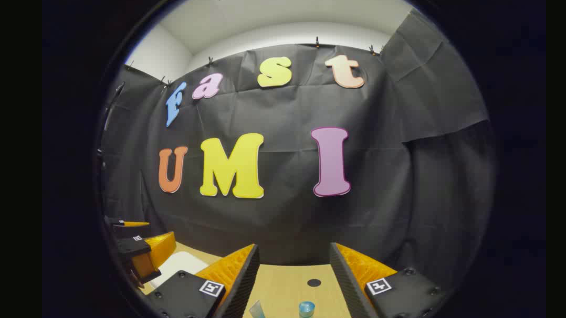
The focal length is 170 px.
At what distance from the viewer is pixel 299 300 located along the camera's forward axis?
40.4 centimetres

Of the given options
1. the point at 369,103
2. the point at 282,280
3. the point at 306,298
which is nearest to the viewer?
the point at 306,298

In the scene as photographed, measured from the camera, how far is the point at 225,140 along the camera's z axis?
818mm

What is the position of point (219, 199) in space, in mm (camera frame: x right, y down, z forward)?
(-313, 213, 774)

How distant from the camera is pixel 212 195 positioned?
0.783 metres

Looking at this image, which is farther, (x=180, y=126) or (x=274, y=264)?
(x=180, y=126)

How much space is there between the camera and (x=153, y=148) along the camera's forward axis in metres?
0.977

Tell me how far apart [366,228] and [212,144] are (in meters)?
0.875

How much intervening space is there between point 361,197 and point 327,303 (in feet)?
1.731

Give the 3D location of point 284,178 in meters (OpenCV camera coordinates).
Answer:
(0.008, 0.094, 0.735)

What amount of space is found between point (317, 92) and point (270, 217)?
2.315 ft

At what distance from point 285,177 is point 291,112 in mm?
346

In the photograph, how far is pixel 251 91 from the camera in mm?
844

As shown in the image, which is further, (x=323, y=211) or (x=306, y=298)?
(x=323, y=211)

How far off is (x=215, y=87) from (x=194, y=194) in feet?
2.310

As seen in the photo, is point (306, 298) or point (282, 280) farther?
point (282, 280)

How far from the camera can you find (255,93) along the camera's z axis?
32.93 inches

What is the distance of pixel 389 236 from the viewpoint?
64.1cm

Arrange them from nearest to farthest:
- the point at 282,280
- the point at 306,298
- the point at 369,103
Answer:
1. the point at 306,298
2. the point at 282,280
3. the point at 369,103

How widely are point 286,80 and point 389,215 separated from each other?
3.010ft

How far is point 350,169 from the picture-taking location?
0.710 m

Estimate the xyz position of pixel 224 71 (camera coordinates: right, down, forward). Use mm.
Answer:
(-370, -644, 914)

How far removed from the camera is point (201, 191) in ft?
2.594
